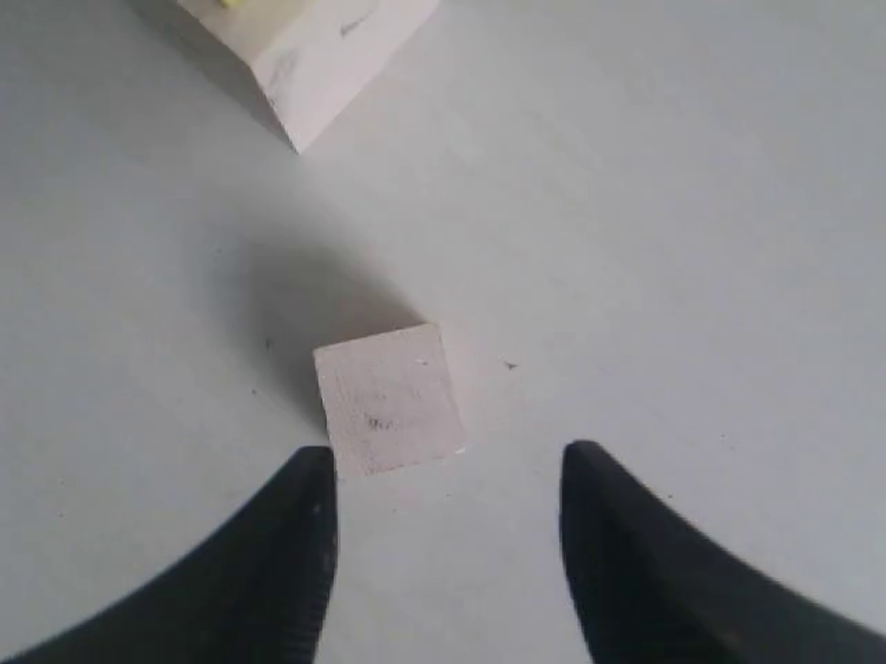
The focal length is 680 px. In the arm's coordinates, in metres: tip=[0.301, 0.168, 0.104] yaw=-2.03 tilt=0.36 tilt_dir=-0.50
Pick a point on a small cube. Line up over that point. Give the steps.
Small cube: pixel (385, 383)
Going straight down, the gripper lands at: (435, 422)
Offset right in the picture ≈ -0.016 m
Offset up in the picture ≈ 0.011 m
Picture right, in the arm's axes = (cos(yaw), sin(yaw)) = (cos(-2.03), sin(-2.03)) = (-0.443, -0.896)
Picture up, in the arm's axes = (-sin(yaw), cos(yaw)) = (0.896, -0.443)
Move = offset right × picture right + offset up × picture up = -0.016 × (-0.443, -0.896) + 0.011 × (0.896, -0.443) = (0.017, 0.009) m
New position = tip + move = (0.301, 0.168) + (0.017, 0.009) = (0.318, 0.177) m
Distance to move = √(0.017² + 0.009²) = 0.019 m
Lined up to begin with (within 0.02 m)? 0.019 < 0.02, so yes
